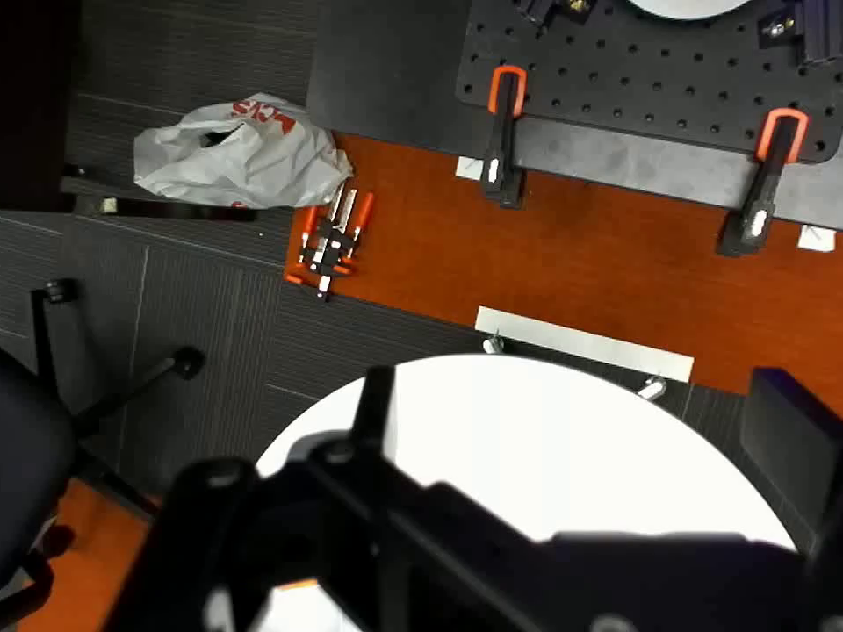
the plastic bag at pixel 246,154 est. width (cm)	20.0
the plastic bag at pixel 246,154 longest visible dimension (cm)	38.5
